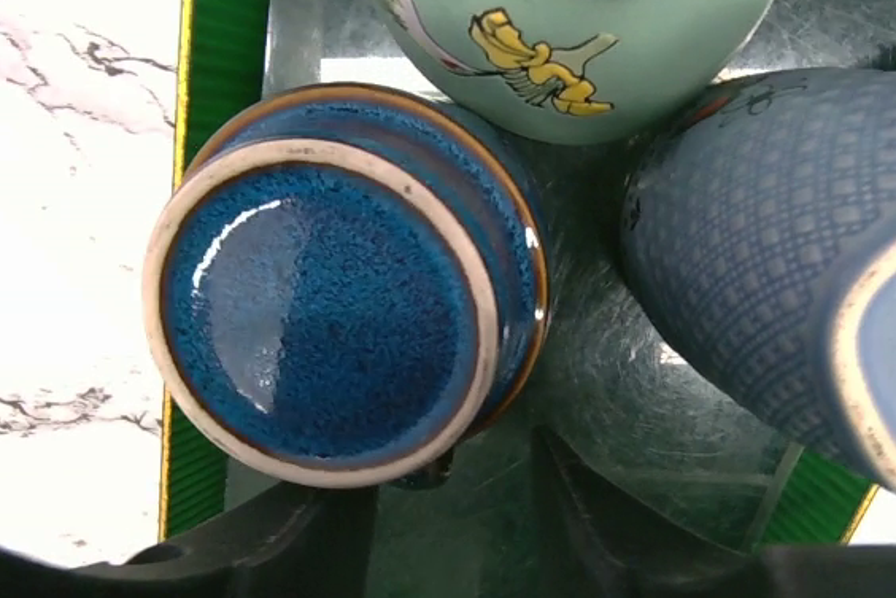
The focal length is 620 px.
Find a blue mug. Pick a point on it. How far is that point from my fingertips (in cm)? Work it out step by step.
Where the fingertips would meet: pixel (454, 437), depth ≈ 14.9 cm
Blue mug: pixel (347, 267), depth ≈ 8.1 cm
Ahead = object depth - fingertip depth = 8.1 - 14.9 = -6.8 cm
Right of the fingertips ≈ -1.1 cm
Down from the fingertips ≈ -3.1 cm
Total distance = √(ahead² + right² + down²) = √((-6.8)² + (-1.1)² + (-3.1)²) = 7.6 cm
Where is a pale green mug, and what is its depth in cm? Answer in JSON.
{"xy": [566, 56], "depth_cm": 10.1}
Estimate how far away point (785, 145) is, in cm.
9.2
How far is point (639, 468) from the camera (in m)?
0.18
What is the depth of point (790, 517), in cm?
17.8
